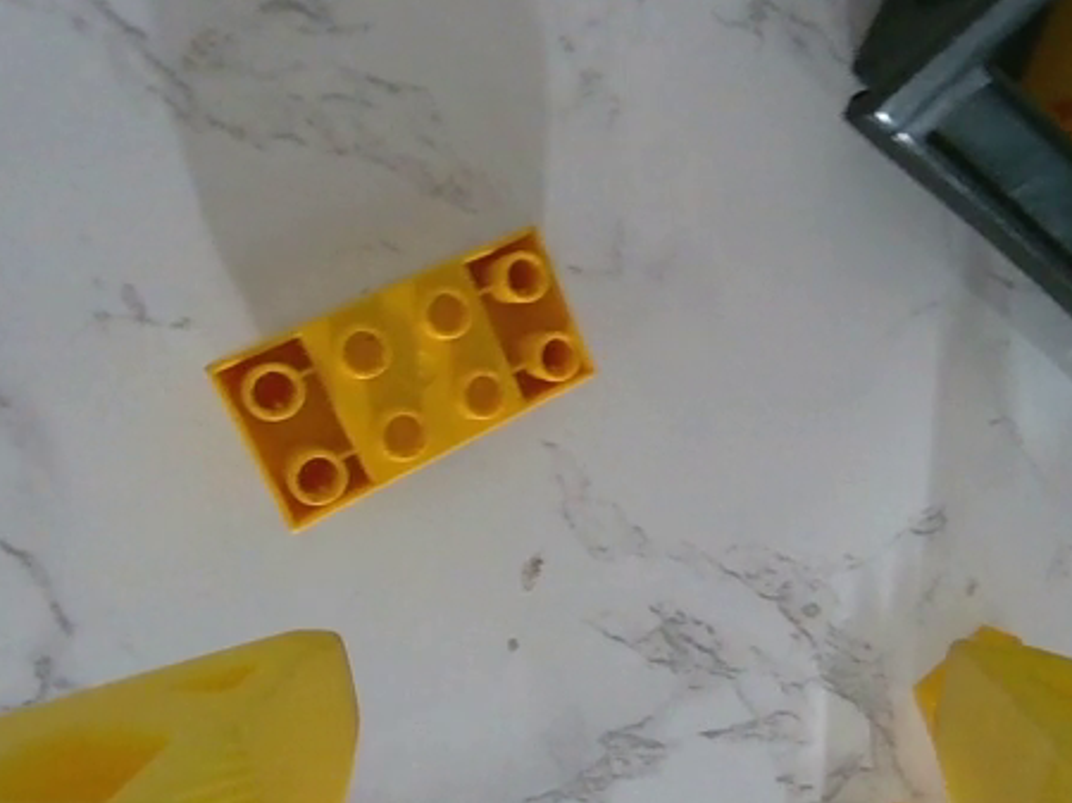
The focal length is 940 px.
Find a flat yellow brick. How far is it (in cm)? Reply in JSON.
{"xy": [403, 403], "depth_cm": 16.6}
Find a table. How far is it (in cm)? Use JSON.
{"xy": [94, 17], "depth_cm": 15.6}
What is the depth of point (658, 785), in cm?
22.0
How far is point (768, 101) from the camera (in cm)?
22.1
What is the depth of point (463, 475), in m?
0.19
